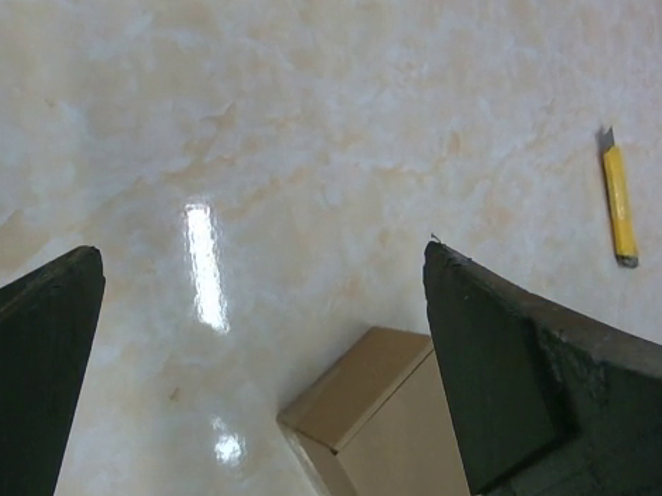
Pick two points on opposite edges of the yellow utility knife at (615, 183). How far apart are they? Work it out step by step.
True size ~ 14.4 cm
Edge pixels: (607, 130), (629, 267)
Apparent size = sqrt((629 - 607)**2 + (267 - 130)**2) = 139 px
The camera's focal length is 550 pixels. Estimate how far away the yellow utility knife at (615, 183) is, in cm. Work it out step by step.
Depth = focal length * true size / apparent size = 550 * 14.4 / 139 = 57.0 cm
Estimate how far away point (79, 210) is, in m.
0.31
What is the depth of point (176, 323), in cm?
33.7
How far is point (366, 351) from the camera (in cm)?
38.4
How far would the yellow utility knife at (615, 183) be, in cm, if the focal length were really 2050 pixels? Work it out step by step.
Depth = focal length * true size / apparent size = 2050 * 14.4 / 139 = 212.4 cm
